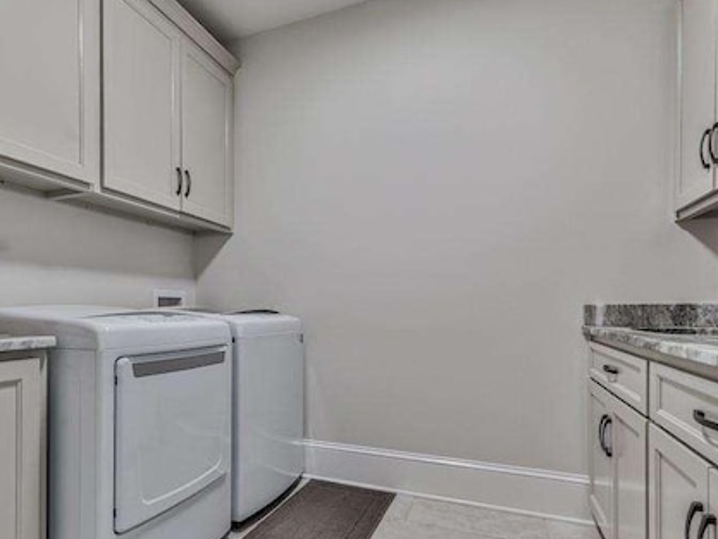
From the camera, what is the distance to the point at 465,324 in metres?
2.04

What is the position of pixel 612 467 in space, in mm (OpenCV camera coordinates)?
(882, 689, 1395)

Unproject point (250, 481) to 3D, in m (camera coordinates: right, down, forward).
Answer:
(-0.46, 0.92, 1.85)

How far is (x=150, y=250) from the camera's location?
7.94ft

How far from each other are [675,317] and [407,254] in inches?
47.7

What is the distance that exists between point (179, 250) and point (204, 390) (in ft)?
4.16

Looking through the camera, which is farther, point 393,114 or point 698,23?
point 393,114

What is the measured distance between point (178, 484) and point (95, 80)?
1.57 metres

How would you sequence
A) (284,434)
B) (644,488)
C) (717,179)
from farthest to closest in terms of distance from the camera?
1. (284,434)
2. (717,179)
3. (644,488)

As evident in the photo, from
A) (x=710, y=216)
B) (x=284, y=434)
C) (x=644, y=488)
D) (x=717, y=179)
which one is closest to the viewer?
(x=644, y=488)

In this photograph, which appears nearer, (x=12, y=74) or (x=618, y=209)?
(x=12, y=74)

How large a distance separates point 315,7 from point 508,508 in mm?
2726

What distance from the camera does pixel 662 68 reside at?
1.77m

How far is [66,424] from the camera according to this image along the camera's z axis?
1.29 meters

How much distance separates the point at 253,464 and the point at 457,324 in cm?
112

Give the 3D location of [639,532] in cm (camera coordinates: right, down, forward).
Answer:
(81, 75, 114)

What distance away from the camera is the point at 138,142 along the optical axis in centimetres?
199

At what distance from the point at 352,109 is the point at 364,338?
4.02ft

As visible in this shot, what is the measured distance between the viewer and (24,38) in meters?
1.55

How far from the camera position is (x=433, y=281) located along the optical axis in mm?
2111

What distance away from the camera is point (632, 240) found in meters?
1.78

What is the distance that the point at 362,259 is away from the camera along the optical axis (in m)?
2.27
